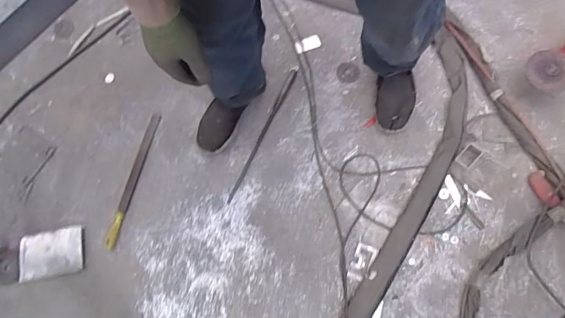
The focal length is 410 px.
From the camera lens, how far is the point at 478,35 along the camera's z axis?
3.869ft

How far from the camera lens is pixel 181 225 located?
3.672 feet

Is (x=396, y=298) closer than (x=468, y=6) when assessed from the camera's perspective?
Yes

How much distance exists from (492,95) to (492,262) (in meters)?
0.442

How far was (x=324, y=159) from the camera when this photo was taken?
1.129m

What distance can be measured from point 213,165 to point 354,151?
392mm

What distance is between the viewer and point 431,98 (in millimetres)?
1149

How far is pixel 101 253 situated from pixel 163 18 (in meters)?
0.791

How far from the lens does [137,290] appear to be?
109.5cm

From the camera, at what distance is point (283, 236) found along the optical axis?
1.090m

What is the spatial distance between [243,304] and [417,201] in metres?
0.516

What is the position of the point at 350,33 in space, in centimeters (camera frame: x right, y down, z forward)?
(20.5, -37.7, 123.6)

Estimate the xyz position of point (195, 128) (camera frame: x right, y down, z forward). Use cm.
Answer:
(-25.0, -8.7, 120.0)

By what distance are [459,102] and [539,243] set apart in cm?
40.2

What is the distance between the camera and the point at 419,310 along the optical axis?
1.015 metres

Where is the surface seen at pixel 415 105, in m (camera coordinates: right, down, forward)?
(0.372, -0.151, 1.154)

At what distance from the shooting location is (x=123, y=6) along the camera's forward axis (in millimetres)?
1335

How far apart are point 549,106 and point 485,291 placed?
53.3cm

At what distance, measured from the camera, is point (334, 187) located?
1.105 m

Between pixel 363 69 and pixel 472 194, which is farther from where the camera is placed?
pixel 363 69
